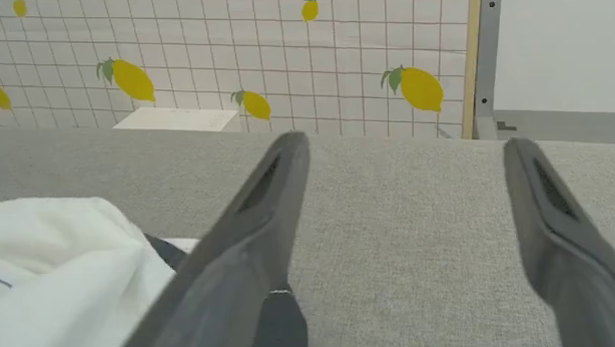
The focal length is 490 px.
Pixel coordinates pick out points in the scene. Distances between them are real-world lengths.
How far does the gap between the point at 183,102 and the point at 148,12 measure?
19.7 centimetres

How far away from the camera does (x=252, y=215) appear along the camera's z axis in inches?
3.52

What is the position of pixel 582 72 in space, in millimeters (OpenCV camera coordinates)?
(606, -217, 1001)

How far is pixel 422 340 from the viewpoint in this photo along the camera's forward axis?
0.255 metres

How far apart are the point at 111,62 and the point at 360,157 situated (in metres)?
0.819

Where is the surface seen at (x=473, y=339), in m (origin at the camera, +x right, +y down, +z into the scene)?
(0.084, 0.084, 0.253)

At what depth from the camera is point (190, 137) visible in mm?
480

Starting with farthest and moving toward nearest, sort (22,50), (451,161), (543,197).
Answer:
(22,50), (451,161), (543,197)

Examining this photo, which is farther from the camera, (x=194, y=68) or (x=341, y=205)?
(x=194, y=68)

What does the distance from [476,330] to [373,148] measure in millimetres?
208

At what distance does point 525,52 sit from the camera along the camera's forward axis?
1.011 meters

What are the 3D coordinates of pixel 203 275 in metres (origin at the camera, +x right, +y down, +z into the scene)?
(-0.015, 0.015, 0.079)

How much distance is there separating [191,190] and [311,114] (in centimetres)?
64.4

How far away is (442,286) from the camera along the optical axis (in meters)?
0.282

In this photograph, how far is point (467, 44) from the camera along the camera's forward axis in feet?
2.797

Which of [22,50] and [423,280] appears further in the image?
[22,50]

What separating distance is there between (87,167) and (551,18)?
92.0 cm

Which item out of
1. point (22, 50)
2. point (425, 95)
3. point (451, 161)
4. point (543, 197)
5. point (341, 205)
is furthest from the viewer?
point (22, 50)

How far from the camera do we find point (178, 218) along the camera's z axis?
36.5 centimetres

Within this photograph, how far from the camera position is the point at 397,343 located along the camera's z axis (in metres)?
0.256

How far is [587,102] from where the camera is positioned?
103.5cm

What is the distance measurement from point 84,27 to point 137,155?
0.715 meters
